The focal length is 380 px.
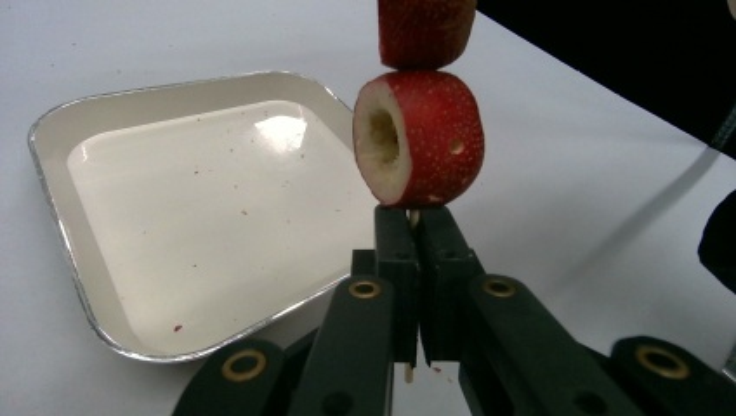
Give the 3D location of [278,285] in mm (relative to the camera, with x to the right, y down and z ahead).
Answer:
(-37, 32, 157)

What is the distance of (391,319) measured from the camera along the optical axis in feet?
0.206

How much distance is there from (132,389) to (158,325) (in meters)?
0.022

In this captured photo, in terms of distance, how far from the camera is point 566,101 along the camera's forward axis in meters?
0.358

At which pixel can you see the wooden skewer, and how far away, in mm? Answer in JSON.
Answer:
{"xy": [414, 215], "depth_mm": 92}

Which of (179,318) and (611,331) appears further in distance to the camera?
(611,331)

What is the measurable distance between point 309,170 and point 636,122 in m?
0.332

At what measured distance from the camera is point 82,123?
0.184 metres

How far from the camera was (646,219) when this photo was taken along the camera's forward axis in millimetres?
252

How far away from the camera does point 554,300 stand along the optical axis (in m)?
0.187

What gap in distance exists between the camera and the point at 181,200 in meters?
0.175

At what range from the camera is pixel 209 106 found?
0.221 meters

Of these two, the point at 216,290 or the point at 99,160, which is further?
the point at 99,160

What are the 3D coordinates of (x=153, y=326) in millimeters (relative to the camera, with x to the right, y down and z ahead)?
(-77, 43, 135)

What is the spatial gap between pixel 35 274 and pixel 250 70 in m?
0.185

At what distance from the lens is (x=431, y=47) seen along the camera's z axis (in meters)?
0.075

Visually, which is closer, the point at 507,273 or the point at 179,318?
the point at 179,318
